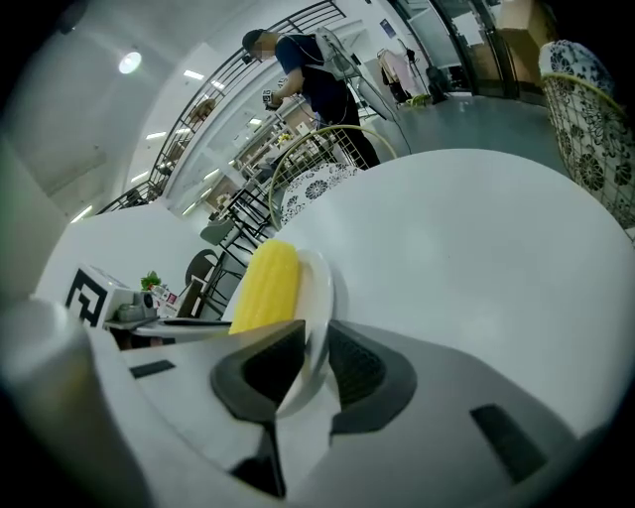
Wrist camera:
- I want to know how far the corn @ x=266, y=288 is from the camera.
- 0.120 metres
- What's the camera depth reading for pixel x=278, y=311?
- 0.127 metres
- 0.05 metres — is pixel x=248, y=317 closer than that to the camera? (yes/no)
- No
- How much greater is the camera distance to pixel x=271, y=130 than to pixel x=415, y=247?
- 3.389 metres
